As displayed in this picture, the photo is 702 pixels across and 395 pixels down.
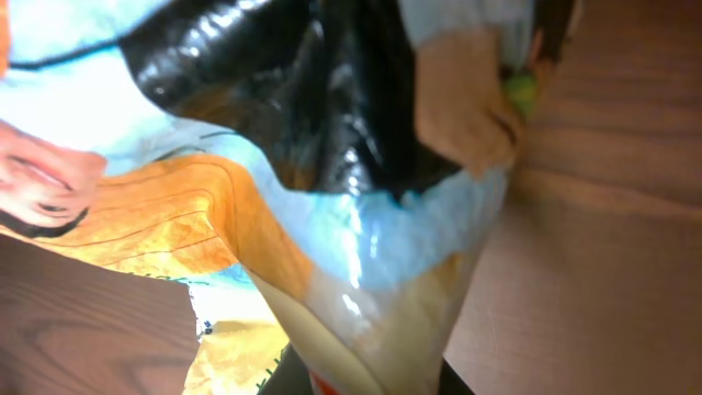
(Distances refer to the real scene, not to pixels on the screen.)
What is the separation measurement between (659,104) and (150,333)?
40.0cm

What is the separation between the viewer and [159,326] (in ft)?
1.00

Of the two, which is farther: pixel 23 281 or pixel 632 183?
pixel 23 281

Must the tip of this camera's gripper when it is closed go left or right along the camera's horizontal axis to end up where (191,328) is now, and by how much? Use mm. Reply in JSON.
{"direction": "left", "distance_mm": 131}

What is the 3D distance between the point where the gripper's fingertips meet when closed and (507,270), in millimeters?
168

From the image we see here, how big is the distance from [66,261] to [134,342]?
0.10 metres

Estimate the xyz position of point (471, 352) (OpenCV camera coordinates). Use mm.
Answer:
(85, 108, 244)

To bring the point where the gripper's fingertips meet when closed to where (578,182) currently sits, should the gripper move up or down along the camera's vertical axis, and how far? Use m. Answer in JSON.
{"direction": "up", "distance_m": 0.043}

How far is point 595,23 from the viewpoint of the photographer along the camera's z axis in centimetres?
19.1

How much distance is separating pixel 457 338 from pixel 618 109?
171 mm

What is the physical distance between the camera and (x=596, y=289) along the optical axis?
0.713 ft

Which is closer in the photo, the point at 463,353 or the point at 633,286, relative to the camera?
the point at 633,286

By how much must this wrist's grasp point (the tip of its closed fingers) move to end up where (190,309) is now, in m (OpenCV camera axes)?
(-0.131, 0.060, 0.199)

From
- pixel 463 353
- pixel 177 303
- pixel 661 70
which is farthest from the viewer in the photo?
pixel 177 303

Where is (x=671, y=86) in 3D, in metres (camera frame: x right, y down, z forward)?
(0.173, -0.059, 0.189)

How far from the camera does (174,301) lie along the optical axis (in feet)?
0.97

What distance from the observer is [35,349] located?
1.148ft

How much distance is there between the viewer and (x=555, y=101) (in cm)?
20.3

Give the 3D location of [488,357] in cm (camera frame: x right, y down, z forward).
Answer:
(9.6, 11.0, 24.1)

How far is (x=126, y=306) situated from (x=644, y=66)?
41.0 centimetres

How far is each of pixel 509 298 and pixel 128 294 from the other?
30.6 centimetres

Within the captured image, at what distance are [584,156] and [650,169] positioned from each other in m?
0.04

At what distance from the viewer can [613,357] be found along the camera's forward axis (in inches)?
8.76

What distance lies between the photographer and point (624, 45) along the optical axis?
19.0 cm

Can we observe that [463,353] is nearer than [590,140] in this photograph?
No

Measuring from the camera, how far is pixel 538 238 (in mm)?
219

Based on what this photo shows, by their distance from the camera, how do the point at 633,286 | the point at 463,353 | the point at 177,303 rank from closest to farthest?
the point at 633,286
the point at 463,353
the point at 177,303
